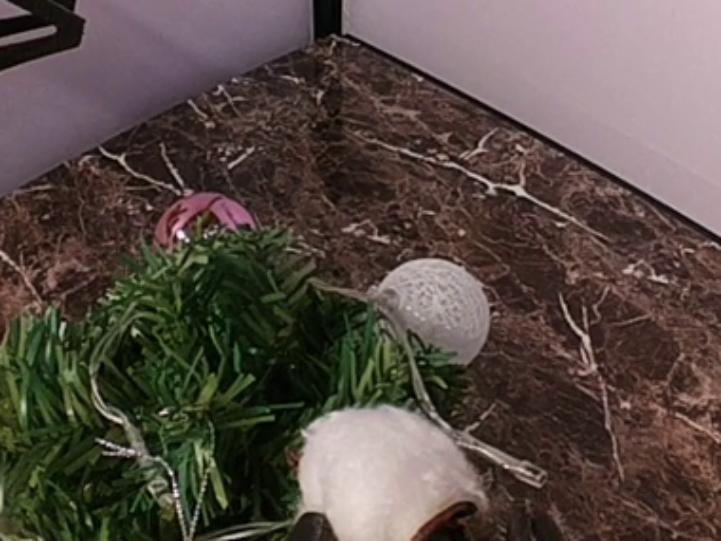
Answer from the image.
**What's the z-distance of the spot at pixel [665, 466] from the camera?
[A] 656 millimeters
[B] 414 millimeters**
B

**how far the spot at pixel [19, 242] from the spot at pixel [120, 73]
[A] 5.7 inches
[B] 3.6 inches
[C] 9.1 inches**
C

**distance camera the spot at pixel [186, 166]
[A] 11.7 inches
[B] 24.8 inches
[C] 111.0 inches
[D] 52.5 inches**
B

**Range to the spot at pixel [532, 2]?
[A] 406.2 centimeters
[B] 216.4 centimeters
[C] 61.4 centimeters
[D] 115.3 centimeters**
C

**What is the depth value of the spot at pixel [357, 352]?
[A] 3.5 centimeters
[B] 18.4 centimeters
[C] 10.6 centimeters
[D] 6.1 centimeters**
B

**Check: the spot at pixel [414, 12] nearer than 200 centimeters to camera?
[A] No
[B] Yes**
B

